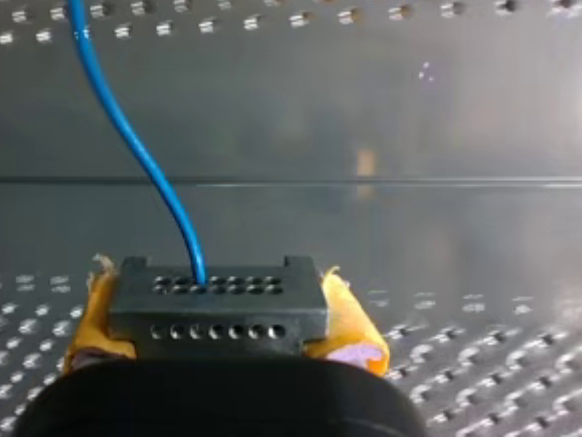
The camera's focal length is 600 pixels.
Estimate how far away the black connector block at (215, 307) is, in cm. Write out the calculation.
Physical span ≈ 4.0 cm
Opposite edges: (111, 307), (326, 307)
Span in pixels = 326 − 111 = 215 px
Distance from the camera = focal length × physical span ÷ span in pixels = 600 × 4.0 ÷ 215 = 11.2 cm
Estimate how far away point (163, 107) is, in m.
0.280
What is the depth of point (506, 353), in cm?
26.7
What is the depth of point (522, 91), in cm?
24.2
